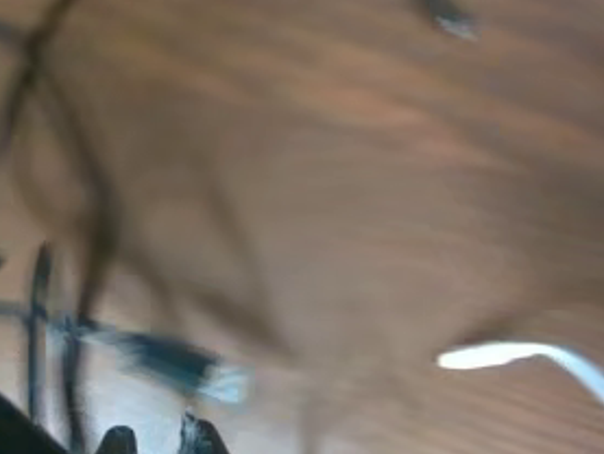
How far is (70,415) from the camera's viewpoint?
0.265 m

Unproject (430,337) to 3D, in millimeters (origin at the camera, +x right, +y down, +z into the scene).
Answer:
(43, 38, 260)

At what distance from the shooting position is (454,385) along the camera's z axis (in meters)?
0.256

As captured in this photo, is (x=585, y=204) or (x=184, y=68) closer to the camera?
(x=585, y=204)

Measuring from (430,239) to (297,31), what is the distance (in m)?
0.096

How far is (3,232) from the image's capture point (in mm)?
282

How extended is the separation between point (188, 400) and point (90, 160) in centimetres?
10.6

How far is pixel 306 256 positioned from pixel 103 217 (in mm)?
83

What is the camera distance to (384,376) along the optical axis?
0.259 metres

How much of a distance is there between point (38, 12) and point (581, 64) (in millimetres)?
217

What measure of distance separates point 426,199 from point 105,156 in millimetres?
126

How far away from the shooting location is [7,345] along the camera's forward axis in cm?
27.2

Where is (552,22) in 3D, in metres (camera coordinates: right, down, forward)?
(0.086, -0.072, 0.278)

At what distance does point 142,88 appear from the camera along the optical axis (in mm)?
289

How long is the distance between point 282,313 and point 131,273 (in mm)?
61

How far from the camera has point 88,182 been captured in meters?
0.283

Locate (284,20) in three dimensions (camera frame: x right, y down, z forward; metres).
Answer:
(-0.008, -0.082, 0.289)

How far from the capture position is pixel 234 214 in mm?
275

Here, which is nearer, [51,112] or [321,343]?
[321,343]

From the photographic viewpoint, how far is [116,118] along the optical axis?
0.942 ft
